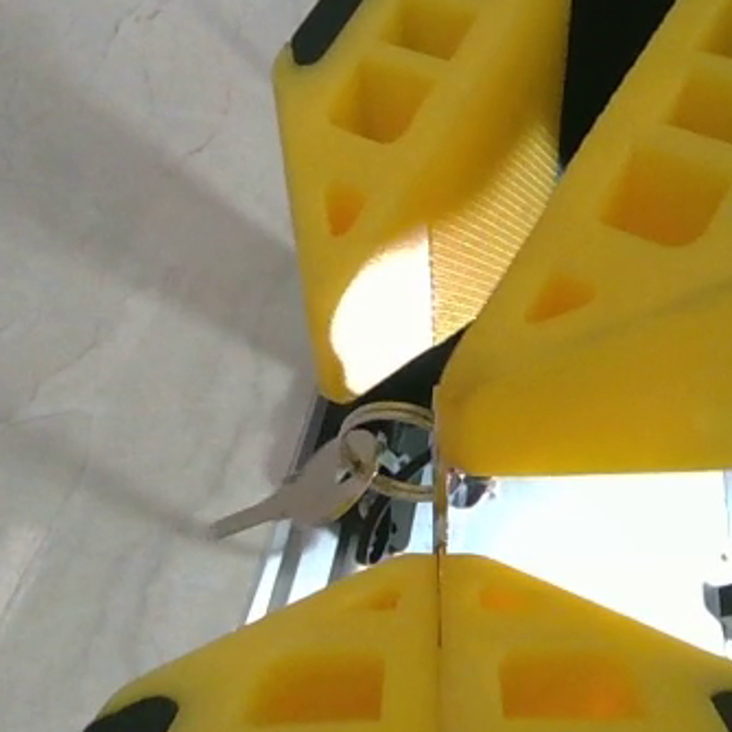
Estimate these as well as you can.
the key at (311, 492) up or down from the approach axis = down
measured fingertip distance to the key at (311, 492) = 313 mm
